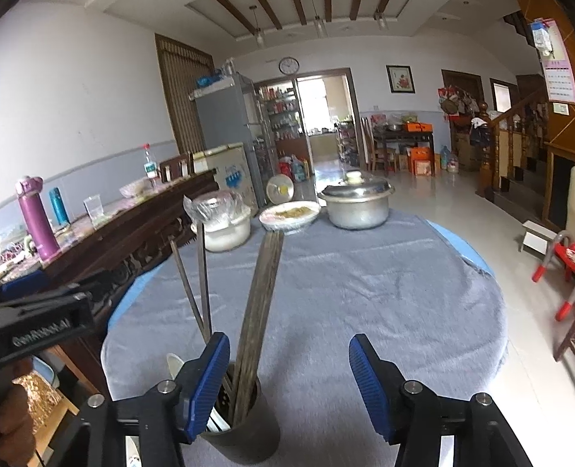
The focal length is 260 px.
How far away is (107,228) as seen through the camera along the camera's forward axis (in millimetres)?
543

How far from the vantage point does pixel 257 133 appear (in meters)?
3.323

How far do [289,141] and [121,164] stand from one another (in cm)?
340.6

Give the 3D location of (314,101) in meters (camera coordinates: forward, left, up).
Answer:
(4.509, -0.516, 2.614)

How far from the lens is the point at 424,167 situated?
3721 mm

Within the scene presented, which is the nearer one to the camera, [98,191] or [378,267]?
[378,267]

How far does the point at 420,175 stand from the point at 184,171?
3616 mm

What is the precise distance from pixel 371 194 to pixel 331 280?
275mm

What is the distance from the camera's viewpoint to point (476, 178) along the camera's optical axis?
3301 mm

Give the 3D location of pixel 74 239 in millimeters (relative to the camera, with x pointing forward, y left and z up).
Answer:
(503, 563, 10)

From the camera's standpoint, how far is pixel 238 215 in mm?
693

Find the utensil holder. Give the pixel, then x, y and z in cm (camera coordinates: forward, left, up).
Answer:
(241, 429), at (15.3, 3.7, -15.2)

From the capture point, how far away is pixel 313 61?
393.9 centimetres

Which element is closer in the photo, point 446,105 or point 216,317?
point 216,317

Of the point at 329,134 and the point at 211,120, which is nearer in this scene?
the point at 211,120

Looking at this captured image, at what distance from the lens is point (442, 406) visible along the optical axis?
0.058 m

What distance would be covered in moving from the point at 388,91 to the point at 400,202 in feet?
8.957

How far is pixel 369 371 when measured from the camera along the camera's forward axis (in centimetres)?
8.3
